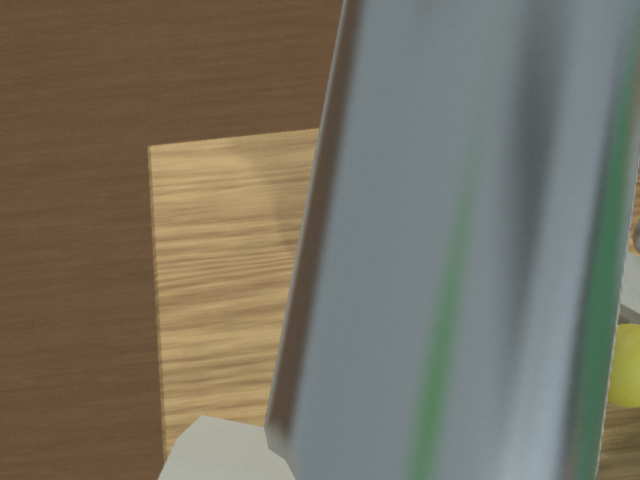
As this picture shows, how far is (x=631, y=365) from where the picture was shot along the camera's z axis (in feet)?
1.770

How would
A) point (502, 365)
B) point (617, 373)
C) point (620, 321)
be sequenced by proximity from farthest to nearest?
point (620, 321) → point (617, 373) → point (502, 365)

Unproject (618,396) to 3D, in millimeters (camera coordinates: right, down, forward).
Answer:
(149, 78, 547)

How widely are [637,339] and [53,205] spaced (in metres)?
1.401

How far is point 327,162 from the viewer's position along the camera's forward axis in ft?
0.634

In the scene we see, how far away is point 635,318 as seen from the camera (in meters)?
0.571

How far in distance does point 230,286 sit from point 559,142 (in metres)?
0.445

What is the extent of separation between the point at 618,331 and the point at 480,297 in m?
0.402

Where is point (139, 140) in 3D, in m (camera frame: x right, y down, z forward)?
(-0.311, -0.171, 1.883)

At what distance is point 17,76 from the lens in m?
1.965

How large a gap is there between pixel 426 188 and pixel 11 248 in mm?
1666

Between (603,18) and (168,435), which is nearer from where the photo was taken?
(603,18)

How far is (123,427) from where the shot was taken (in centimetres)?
158.9

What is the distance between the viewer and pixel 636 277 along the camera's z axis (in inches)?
22.75

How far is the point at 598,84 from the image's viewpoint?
0.183 meters

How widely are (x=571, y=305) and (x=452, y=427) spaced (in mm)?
28

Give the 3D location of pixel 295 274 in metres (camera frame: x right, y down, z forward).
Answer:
(-0.004, 0.006, 0.199)

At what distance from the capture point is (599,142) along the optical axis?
0.596 feet

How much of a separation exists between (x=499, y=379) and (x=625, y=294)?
0.423m

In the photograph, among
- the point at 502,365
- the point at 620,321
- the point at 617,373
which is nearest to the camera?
the point at 502,365

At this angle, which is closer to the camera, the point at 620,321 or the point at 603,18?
the point at 603,18

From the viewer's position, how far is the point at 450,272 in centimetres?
17.3
